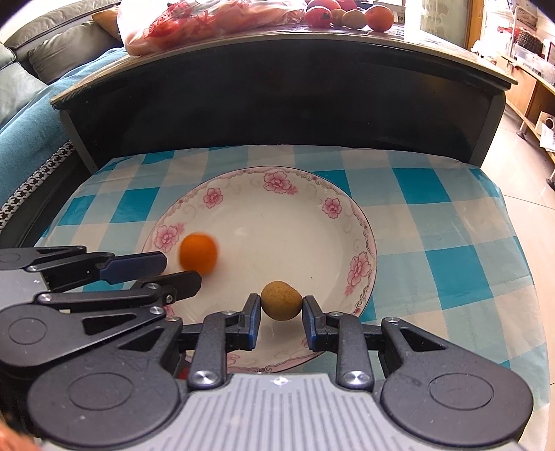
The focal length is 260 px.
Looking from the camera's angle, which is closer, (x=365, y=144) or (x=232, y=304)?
(x=232, y=304)

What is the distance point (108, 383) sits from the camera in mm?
46

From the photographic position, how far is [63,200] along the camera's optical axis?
14.31 inches

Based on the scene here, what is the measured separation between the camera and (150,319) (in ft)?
0.281

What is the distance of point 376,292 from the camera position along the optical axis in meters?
0.187

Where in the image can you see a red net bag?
[208, 17]

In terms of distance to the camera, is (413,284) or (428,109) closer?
(413,284)

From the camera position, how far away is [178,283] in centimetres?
15.4

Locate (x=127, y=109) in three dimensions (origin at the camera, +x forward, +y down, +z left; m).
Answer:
(0.280, -0.184, 0.210)

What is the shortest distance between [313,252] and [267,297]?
0.083 meters

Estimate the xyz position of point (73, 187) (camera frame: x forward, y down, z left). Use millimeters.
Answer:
(383, -107, 406)

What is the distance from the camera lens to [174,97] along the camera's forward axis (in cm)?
26.4

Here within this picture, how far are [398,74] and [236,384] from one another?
0.286 meters

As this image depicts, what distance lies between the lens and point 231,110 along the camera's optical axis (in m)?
0.276

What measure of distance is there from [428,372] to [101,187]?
0.409 meters

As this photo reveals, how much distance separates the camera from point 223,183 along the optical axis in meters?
0.238

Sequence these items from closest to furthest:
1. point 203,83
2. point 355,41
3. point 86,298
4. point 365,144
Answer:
point 86,298 < point 355,41 < point 203,83 < point 365,144

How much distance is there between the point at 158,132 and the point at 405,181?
1.067 ft
